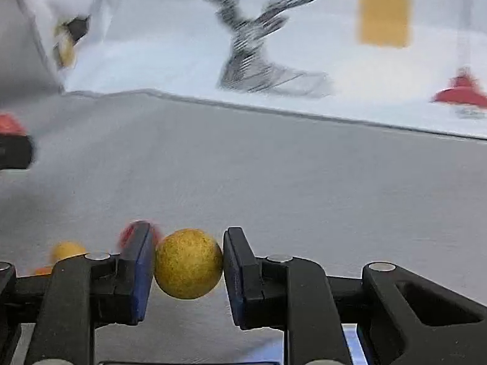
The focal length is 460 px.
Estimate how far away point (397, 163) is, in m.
0.38
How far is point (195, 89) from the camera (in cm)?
48.7
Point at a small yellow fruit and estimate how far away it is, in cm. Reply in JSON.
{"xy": [189, 256], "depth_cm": 13.3}
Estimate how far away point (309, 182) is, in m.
0.37
